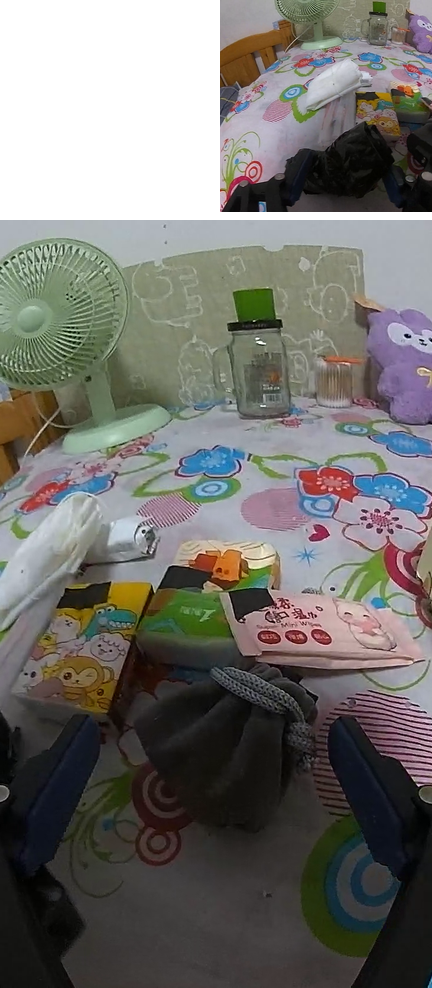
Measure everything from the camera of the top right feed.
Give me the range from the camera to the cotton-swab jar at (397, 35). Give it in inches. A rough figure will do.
about 17 in
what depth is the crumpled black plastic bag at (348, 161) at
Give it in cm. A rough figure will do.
about 8 cm
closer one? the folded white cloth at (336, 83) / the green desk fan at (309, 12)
the folded white cloth
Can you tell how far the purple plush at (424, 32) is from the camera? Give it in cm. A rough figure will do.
about 37 cm
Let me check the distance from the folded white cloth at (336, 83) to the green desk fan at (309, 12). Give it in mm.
about 319 mm
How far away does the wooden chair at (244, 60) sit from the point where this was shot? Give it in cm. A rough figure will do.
about 55 cm
